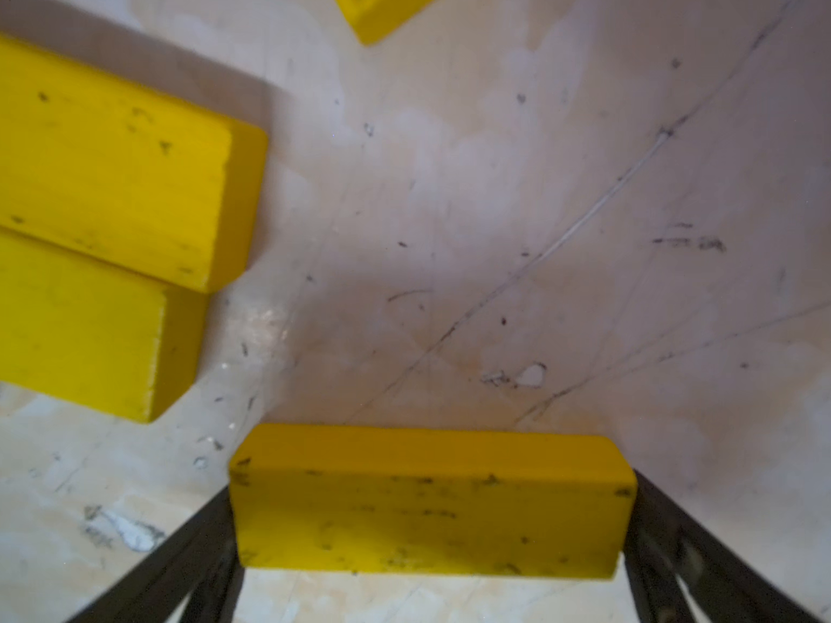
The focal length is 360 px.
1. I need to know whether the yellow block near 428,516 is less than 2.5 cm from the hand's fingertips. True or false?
True.
